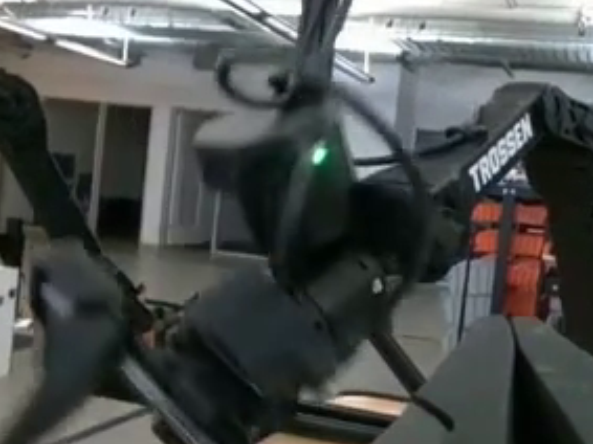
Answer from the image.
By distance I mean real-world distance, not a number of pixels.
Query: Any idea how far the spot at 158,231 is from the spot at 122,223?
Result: 27 cm.
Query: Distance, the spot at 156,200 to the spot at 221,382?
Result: 481 cm.
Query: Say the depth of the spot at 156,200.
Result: 504 cm.
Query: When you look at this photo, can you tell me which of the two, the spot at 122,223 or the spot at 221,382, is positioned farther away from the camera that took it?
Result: The spot at 122,223.
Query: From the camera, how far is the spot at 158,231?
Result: 501 cm.
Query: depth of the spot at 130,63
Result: 515 cm.
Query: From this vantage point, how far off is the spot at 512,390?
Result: 8 cm.
